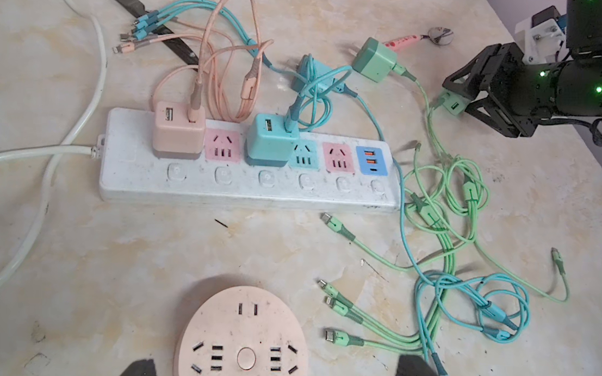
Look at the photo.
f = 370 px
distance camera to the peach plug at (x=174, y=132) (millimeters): 282
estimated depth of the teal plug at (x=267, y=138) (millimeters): 313
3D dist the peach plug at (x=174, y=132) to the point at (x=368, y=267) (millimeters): 234
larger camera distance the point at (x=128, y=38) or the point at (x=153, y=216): point at (x=128, y=38)
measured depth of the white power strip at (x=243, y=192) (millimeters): 332
